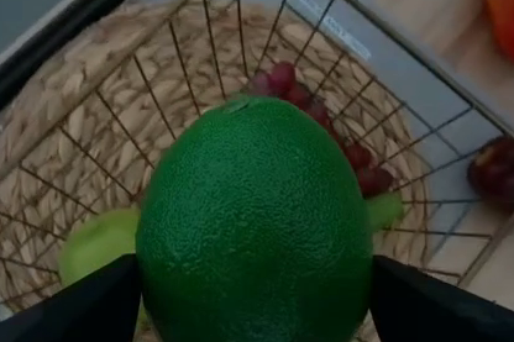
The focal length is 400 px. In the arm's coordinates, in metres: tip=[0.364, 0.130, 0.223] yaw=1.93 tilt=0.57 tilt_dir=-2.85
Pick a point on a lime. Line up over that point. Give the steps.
Lime: at (255, 243)
Going straight down, the gripper lands at: (259, 277)
Error right in the picture: about -0.004 m
Error up in the picture: about 0.006 m
Picture right, in the arm's axes = (cos(yaw), sin(yaw)) = (cos(1.93), sin(1.93)) = (-0.352, 0.936)
Picture up, in the arm's axes = (-sin(yaw), cos(yaw)) = (-0.936, -0.352)
Move = error right * picture right + error up * picture up = -0.004 * (-0.352, 0.936) + 0.006 * (-0.936, -0.352) = (-0.004, -0.006) m
Goal = tip + move = (0.364, 0.130) + (-0.004, -0.006) = (0.360, 0.124) m
Length of the move = sqrt((-0.004)^2 + (-0.006)^2) = 0.007 m
Already lined up (within 0.02 m)? 0.007 < 0.02, so yes
